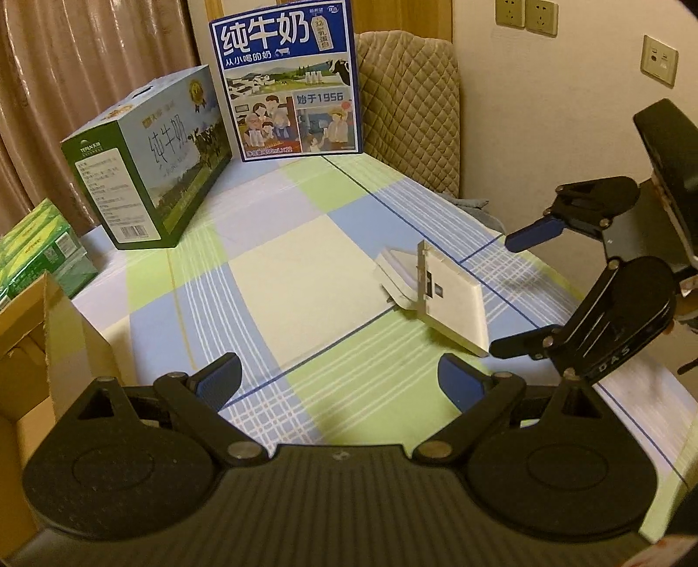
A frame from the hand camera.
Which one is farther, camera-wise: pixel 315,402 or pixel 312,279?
Pixel 312,279.
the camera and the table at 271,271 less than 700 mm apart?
Yes.
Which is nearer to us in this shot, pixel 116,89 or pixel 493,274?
Pixel 493,274.
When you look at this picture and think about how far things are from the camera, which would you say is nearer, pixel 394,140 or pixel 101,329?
Pixel 101,329.
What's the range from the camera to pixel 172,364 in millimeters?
292 mm.
